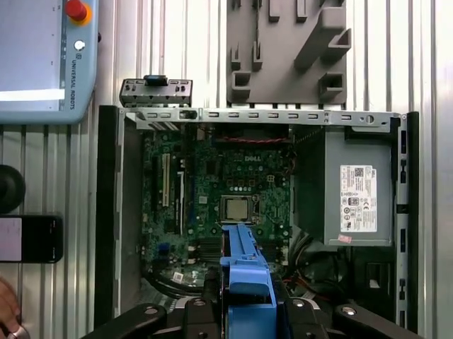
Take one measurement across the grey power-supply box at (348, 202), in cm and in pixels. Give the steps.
Actual size ≈ 12.5 cm
Edge pixels: (344, 245), (355, 138)
Size in the image = √((355 − 344)² + (245 − 138)²) = 108 px
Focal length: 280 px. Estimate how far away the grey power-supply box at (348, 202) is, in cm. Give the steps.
Depth = focal length × actual size ÷ size in the image = 280 × 12.5 ÷ 108 = 32.4 cm
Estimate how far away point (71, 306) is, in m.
0.48
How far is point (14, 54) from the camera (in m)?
0.45
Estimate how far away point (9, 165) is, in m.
0.48
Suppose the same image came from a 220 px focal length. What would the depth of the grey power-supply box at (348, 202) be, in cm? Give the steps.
Depth = focal length × actual size ÷ size in the image = 220 × 12.5 ÷ 108 = 25.5 cm
